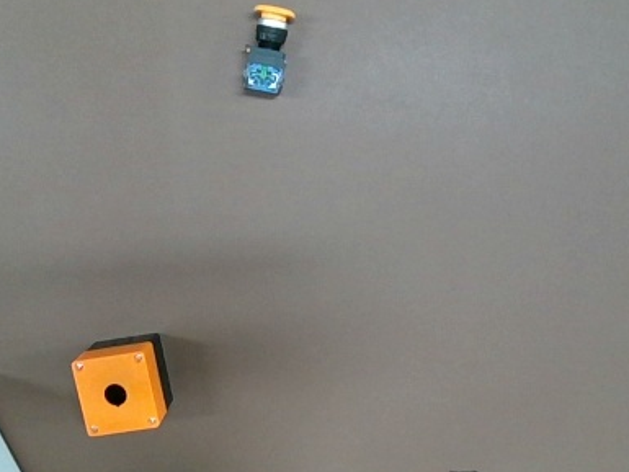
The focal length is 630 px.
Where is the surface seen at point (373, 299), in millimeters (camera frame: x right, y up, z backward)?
(59, -65, -643)

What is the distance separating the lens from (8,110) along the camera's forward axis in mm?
617

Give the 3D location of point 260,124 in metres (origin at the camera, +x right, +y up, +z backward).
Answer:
(-0.053, 0.108, -0.619)

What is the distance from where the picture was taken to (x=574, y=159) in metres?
0.62

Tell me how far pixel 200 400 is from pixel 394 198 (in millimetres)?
291

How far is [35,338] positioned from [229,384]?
20.8cm

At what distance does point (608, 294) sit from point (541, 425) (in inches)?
6.03

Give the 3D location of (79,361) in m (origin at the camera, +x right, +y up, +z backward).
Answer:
(-0.222, -0.119, -0.589)

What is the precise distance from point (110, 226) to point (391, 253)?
0.28m

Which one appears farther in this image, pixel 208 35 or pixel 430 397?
pixel 430 397

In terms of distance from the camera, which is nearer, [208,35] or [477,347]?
[208,35]

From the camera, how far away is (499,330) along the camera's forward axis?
2.122 feet

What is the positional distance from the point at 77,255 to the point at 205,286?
5.24 inches

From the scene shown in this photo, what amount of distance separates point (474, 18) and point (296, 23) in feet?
0.55

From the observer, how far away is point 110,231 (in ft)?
2.08

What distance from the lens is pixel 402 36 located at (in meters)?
0.61

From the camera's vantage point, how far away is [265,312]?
645 mm

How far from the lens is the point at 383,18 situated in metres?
0.60

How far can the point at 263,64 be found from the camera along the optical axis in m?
0.59

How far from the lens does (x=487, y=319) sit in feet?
2.12

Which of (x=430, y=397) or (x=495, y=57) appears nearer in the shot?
(x=495, y=57)
